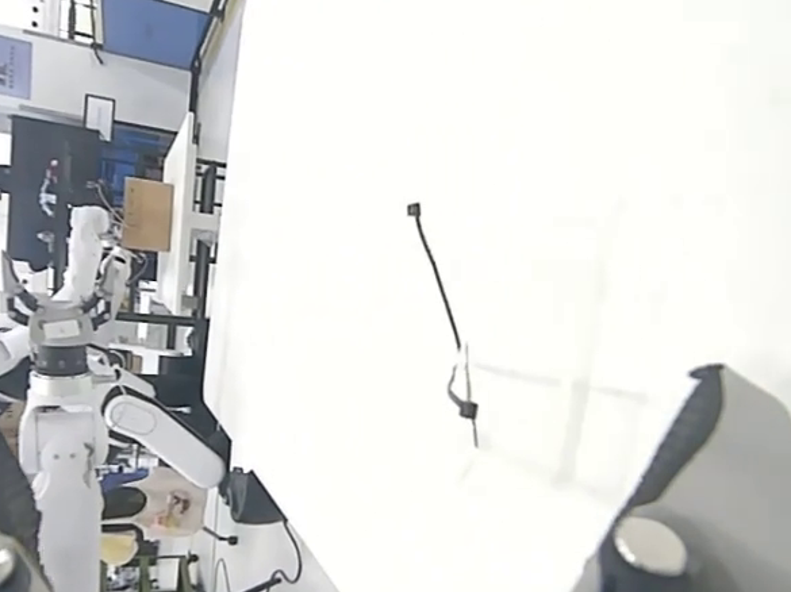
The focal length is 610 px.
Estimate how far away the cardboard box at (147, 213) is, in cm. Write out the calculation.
True size ≈ 23.2 cm
Edges: (145, 250), (149, 180)
Apparent size = √((149 - 145)² + (250 - 180)²) = 70 px
Depth = focal length × true size / apparent size = 610 × 23.2 / 70 = 202.2 cm
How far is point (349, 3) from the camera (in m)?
0.440
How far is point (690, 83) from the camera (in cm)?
16.6
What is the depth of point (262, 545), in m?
2.746
